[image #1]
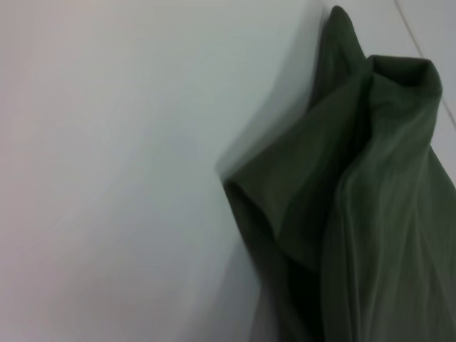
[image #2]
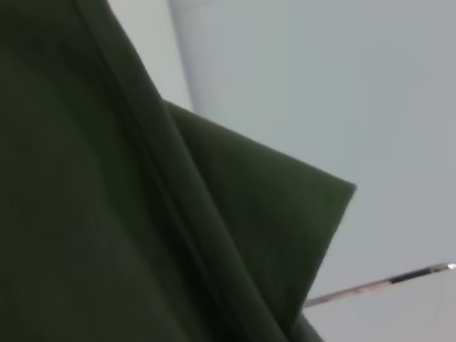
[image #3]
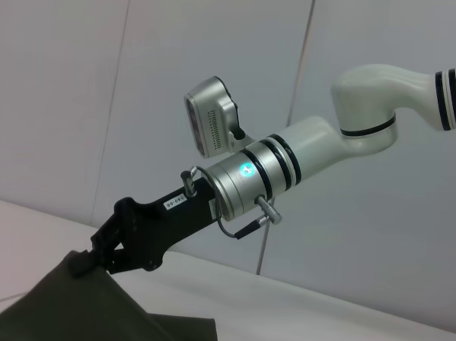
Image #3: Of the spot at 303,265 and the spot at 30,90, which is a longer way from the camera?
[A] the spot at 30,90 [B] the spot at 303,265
A
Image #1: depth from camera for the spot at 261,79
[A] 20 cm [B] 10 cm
A
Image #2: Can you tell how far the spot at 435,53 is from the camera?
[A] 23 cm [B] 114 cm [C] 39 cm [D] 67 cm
D
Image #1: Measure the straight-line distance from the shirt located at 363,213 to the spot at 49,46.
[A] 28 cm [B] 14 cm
B
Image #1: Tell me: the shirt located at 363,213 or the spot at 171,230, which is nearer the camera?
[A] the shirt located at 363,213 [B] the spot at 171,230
B
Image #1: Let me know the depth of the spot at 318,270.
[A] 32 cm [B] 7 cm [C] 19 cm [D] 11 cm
C
